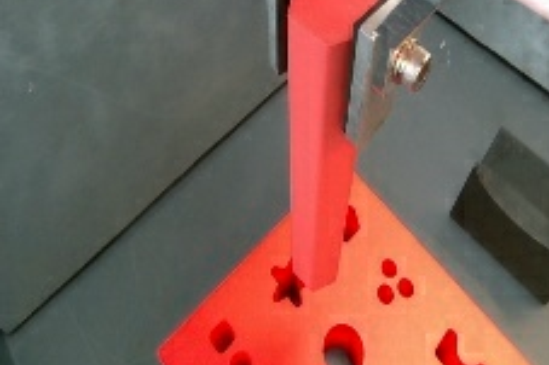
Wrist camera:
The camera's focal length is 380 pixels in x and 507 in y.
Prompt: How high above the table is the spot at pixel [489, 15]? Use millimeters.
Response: Approximately 24 mm

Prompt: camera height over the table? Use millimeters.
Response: Approximately 380 mm

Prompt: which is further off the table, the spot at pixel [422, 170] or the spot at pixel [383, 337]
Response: The spot at pixel [383, 337]

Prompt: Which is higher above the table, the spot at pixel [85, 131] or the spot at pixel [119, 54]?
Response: The spot at pixel [119, 54]

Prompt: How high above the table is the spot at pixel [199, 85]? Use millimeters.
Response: Approximately 50 mm

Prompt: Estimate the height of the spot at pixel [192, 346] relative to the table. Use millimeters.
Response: Approximately 49 mm

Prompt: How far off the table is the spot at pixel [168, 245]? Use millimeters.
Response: Approximately 0 mm

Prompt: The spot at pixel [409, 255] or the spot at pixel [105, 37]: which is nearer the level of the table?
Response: The spot at pixel [409, 255]

